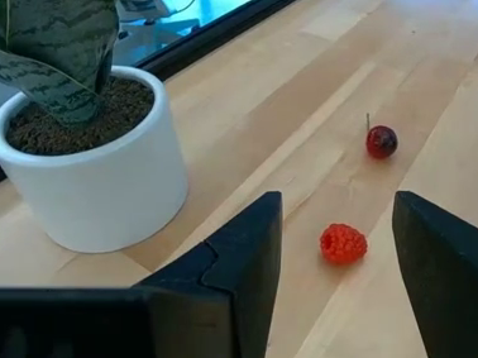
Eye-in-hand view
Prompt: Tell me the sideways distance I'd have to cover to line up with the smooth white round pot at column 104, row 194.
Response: Roughly 0.113 m left.

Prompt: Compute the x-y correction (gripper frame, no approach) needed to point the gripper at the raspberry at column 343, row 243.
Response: Go 0.013 m right and 0.077 m down.

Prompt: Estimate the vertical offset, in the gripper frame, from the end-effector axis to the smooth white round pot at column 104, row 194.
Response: It's 0.044 m down.

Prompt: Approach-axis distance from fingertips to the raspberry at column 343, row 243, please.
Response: 0.100 m forward.

